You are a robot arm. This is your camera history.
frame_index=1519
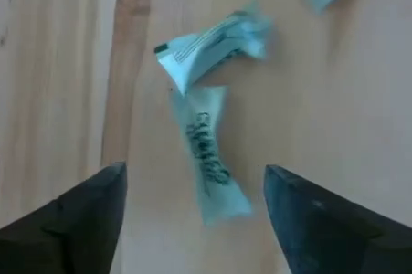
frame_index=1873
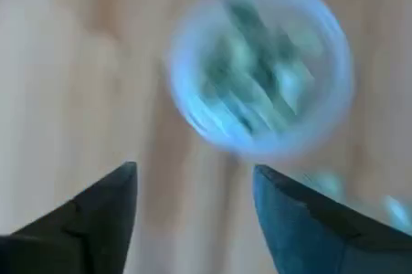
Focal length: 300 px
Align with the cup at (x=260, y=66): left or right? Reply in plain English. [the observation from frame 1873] Compared with the jaws, the cup at (x=260, y=66) is off to the right.
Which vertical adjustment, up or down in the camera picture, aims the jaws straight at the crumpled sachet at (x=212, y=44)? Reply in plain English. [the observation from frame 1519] Seen from the hand camera, aiming at the crumpled sachet at (x=212, y=44) calls for a shift up.
